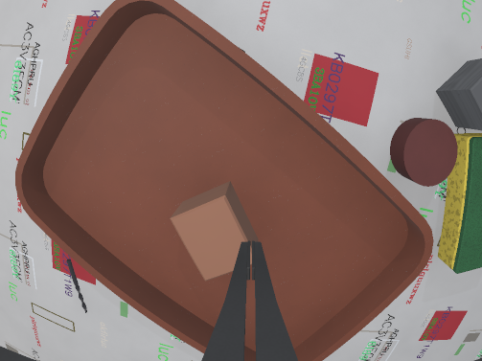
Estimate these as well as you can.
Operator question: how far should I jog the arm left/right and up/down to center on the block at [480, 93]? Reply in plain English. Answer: Lining the jaws up with the block at [480, 93] requires a translation of 5.9 inches to the right and 3.3 inches up.
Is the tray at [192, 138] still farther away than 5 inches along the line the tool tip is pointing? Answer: Nope
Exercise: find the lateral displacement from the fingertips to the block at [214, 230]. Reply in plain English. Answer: The sideways correction needed to align the end effector with the block at [214, 230] is 0.9 inches to the left.
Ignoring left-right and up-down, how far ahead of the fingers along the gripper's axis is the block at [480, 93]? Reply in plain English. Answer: Projected onto the approach axis, the distance from the fingertips to the block at [480, 93] comes to 1.1 inches.
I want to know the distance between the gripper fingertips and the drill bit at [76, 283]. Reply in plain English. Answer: The gap from the gripper tips to the drill bit at [76, 283] is around 7.7 inches.
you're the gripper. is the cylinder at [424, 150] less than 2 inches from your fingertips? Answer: Nope
